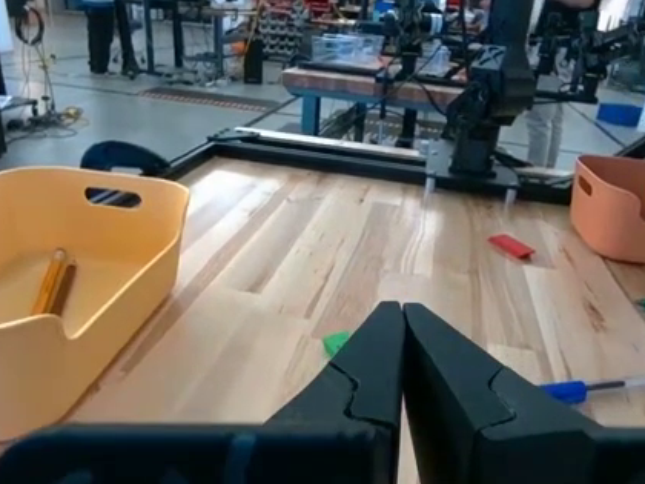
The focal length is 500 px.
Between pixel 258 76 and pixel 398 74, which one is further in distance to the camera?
pixel 258 76

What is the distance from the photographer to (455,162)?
0.661 m

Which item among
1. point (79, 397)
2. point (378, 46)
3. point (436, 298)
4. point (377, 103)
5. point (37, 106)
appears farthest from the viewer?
point (37, 106)

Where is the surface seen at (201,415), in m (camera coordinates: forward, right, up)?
(0.280, -0.066, -0.096)

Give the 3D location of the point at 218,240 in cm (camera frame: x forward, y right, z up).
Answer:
(48.2, -9.7, 0.1)

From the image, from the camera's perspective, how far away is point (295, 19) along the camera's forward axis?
498.6cm

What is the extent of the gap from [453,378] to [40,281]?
1.285 ft

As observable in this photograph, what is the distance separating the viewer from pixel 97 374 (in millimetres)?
296

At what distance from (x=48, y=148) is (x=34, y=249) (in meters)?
3.390

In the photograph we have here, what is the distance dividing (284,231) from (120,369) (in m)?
0.232

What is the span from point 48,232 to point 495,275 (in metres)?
0.379

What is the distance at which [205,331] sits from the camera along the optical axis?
352 millimetres

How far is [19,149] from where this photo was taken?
329.8 centimetres

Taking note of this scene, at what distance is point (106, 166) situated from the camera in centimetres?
58.2

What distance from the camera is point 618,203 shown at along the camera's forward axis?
0.458 metres

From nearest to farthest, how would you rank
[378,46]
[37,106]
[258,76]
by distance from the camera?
[378,46], [37,106], [258,76]

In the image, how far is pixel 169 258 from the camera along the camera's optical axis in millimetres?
358

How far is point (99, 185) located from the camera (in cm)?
39.8

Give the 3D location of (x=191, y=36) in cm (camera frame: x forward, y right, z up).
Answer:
(539.2, -138.2, 218.7)

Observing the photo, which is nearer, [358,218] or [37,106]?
[358,218]

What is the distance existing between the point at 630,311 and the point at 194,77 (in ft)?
17.976

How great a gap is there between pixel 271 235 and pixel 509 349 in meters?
0.250

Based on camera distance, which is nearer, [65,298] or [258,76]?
[65,298]
